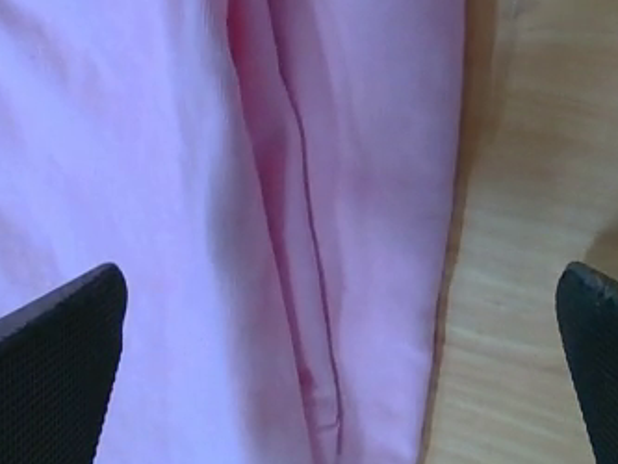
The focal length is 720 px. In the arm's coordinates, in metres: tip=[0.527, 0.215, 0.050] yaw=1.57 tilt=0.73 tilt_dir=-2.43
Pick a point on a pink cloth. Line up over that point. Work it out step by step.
Pink cloth: at (173, 64)
Spot straight below the gripper: (377, 257)
Offset right in the picture ≈ -0.041 m
Offset up in the picture ≈ 0.042 m
Picture right, in the arm's axes = (cos(yaw), sin(yaw)) = (cos(1.57), sin(1.57)) = (0.001, 1.000)
Picture up, in the arm's axes = (-sin(yaw), cos(yaw)) = (-1.000, 0.001)
Move = offset right × picture right + offset up × picture up = -0.041 × (0.001, 1.000) + 0.042 × (-1.000, 0.001) = (-0.042, -0.041) m
Target = tip + move = (0.527, 0.215) + (-0.042, -0.041) = (0.485, 0.174) m
Length of the move = √((-0.042)² + (-0.041)²) = 0.059 m
Lined up already (within 0.02 m)? 0.059 ≥ 0.02, so no
